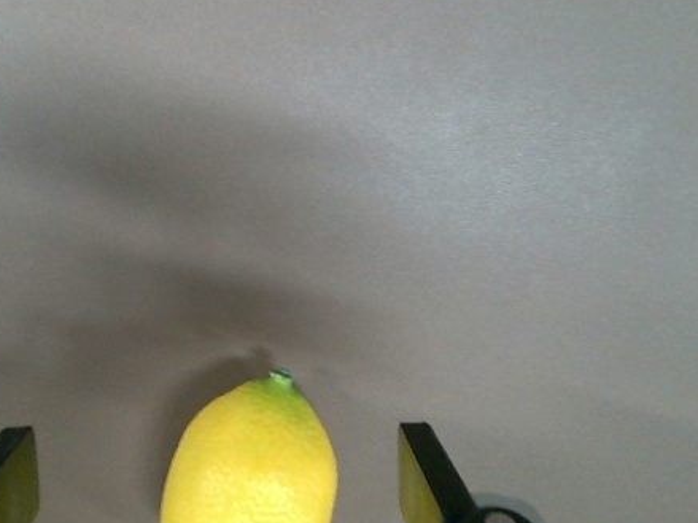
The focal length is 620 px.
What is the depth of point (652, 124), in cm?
23.2
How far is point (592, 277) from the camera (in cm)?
23.9
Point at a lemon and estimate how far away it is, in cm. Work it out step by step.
Location: (250, 488)
Endpoints: (167, 478), (336, 478)
Size in pixels = 336 − 167 = 169 px
Real size ≈ 5.7 cm
Depth = focal length × real size / size in pixels = 620 × 5.7 / 169 = 20.9 cm
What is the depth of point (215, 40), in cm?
24.2
